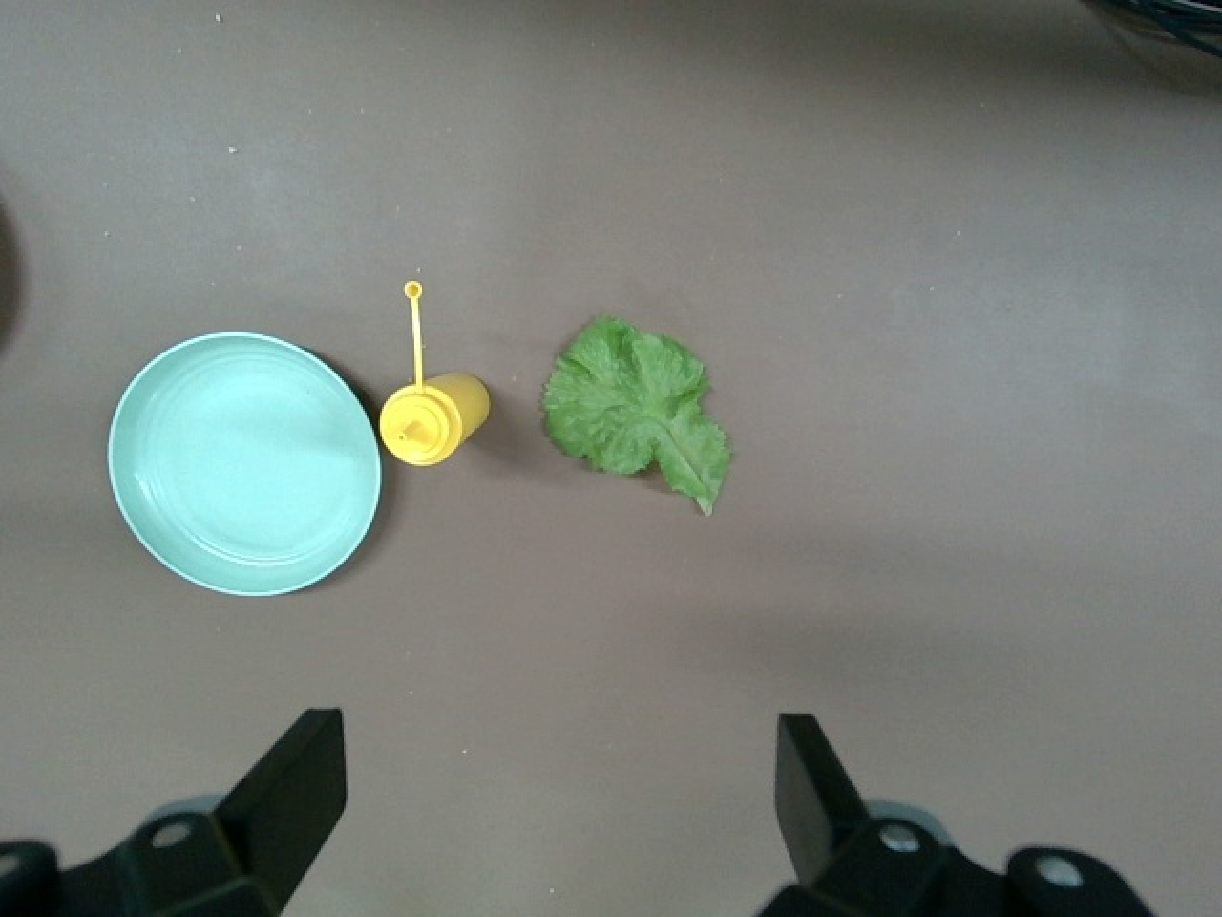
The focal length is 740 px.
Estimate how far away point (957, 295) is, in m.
0.56
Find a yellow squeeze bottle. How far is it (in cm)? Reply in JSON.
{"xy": [430, 415], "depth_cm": 41.2}
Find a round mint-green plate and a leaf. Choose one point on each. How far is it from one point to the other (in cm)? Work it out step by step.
Round mint-green plate: pixel (243, 457), depth ≈ 56.0 cm
Leaf: pixel (625, 386), depth ≈ 54.2 cm
Gap across the image ≈ 29.5 cm
Depth gap = 56.0 - 54.2 = 1.8 cm
Distance = √(gap across the image² + depth gap²) = √(29.5² + 1.8²) = 29.6 cm
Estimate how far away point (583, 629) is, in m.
0.59
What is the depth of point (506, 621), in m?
0.59
